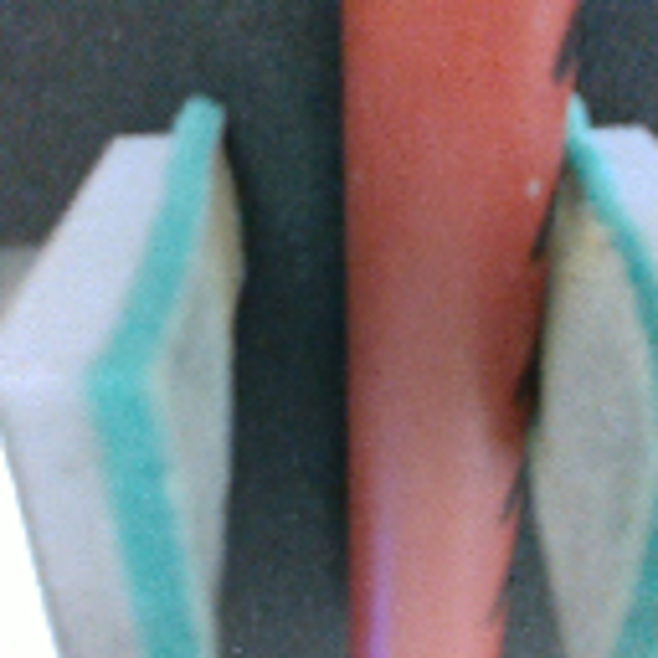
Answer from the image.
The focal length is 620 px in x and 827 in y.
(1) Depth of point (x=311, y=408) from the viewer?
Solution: Around 0.074 m.
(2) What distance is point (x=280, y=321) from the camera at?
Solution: Somewhere near 0.070 m.
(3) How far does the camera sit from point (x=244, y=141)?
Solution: The camera is 0.063 m from point (x=244, y=141).
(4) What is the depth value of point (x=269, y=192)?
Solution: The depth is 0.065 m.
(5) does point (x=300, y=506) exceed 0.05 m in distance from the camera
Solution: Yes
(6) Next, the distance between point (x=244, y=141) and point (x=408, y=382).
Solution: The distance is about 0.025 m.
